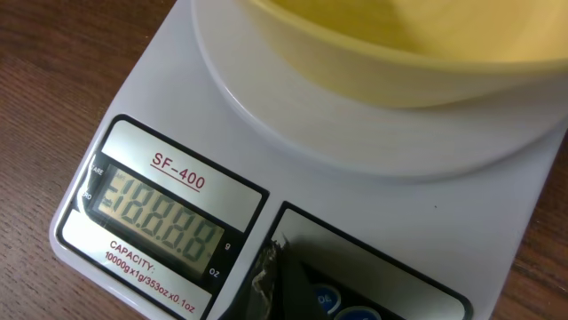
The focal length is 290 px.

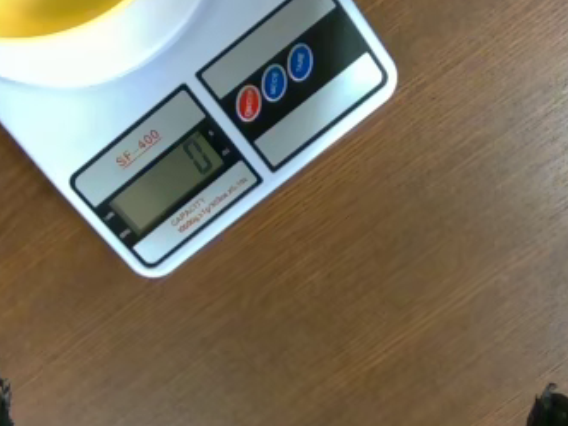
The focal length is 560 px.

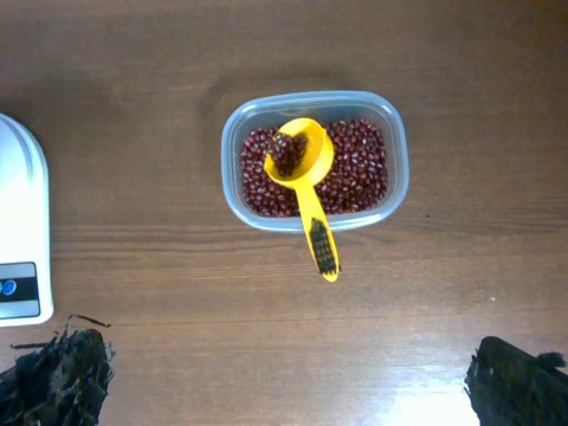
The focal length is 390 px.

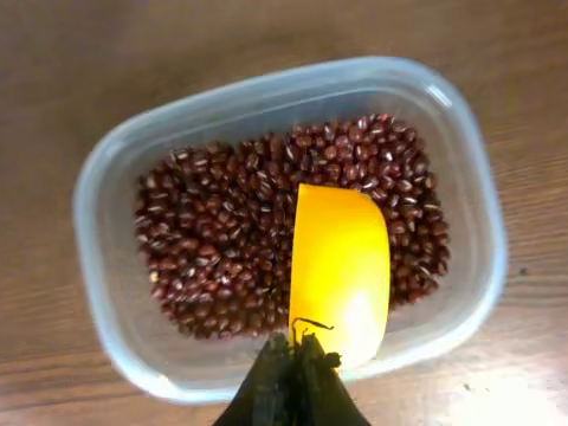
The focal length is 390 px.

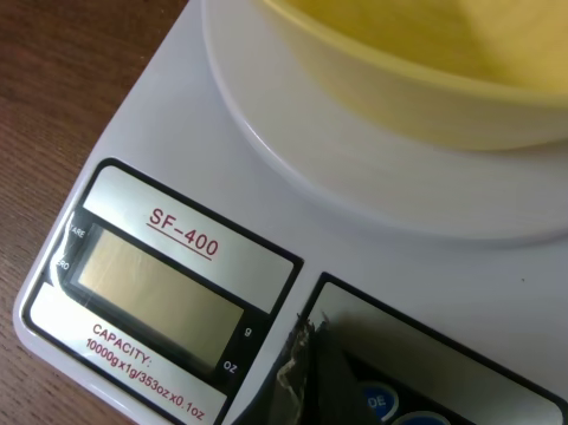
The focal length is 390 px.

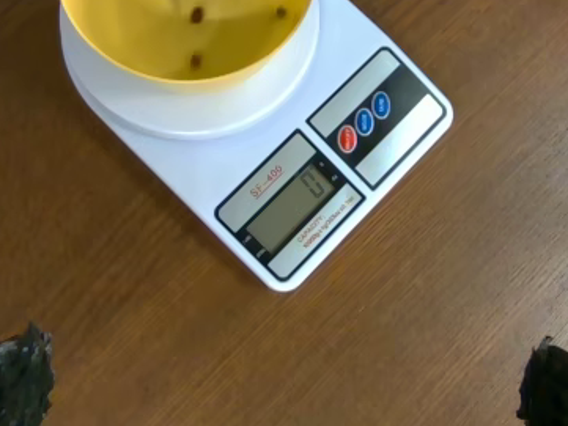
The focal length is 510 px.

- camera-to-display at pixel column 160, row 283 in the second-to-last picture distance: 11.1 centimetres
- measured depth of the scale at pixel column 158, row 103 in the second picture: 24.1 centimetres
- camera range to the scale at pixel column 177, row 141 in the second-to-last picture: 11.5 centimetres
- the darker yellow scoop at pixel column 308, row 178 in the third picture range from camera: 32.9 centimetres
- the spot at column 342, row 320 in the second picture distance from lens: 28.5 centimetres
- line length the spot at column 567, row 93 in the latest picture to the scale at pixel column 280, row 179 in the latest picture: 19.9 centimetres
